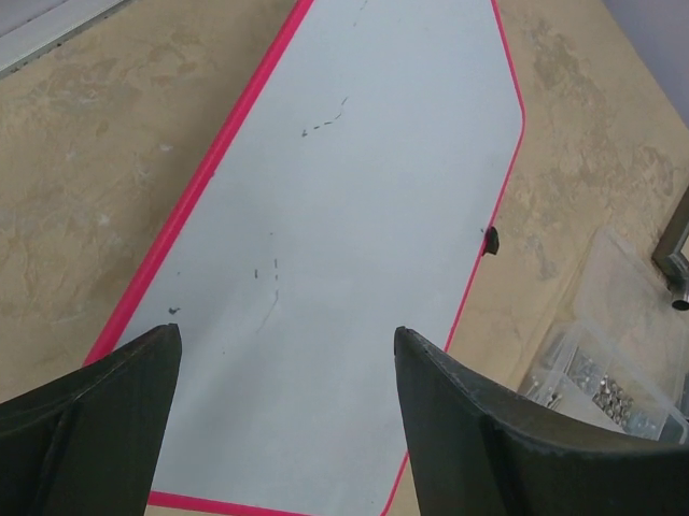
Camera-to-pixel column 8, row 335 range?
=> 30.0 centimeters
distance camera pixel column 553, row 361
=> 49.6 centimeters
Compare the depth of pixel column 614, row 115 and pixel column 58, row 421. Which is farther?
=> Pixel column 614, row 115
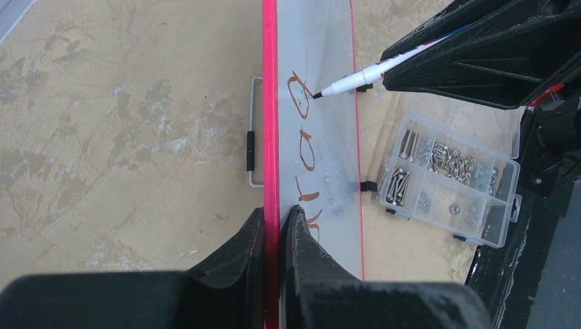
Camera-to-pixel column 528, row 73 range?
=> 15.8 centimeters
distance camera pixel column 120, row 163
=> 36.7 centimeters
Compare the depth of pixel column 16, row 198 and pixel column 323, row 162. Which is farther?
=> Pixel column 16, row 198
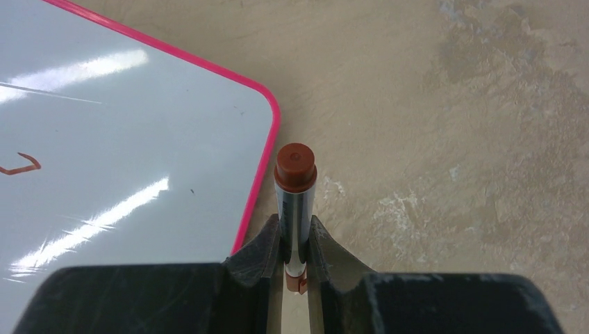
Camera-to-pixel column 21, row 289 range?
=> 17.2 centimeters
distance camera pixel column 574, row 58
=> 22.8 centimeters
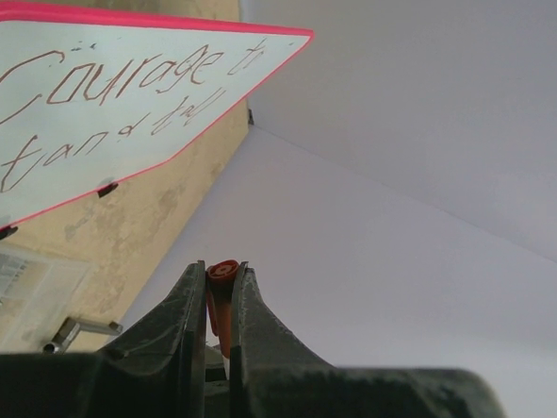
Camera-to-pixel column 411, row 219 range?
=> 96.4 centimeters
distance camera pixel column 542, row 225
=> 83.7 centimeters
